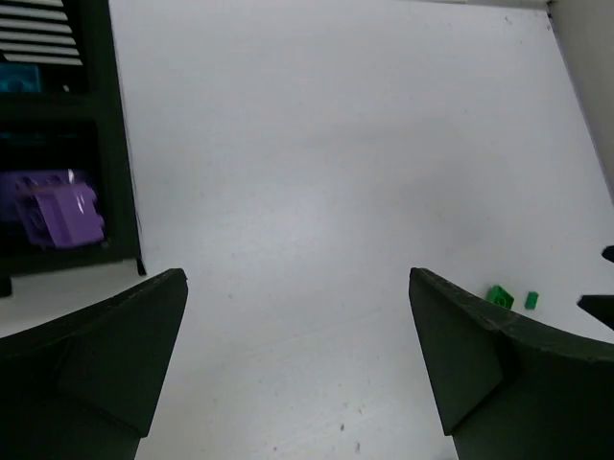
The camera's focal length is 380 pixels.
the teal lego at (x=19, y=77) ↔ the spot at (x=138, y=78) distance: 0.102 m.
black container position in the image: (x=107, y=144)
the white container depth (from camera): Not in this picture.
